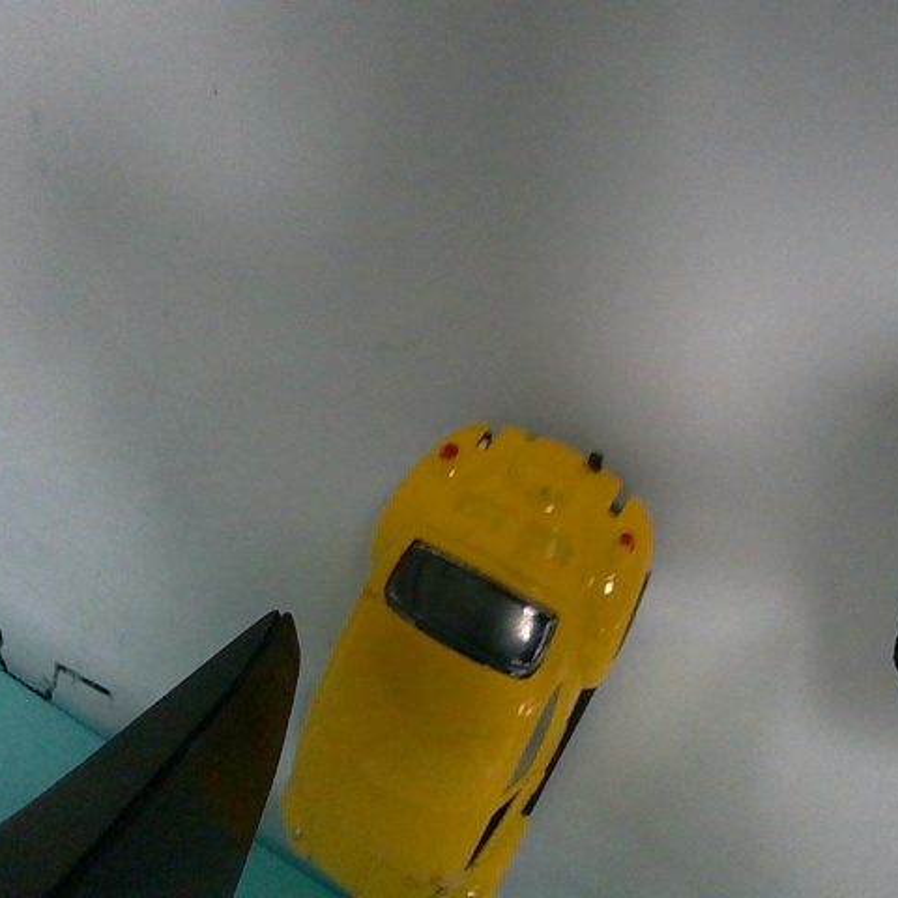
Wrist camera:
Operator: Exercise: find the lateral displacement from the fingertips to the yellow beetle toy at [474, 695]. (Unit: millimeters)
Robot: It's 15 millimeters left.
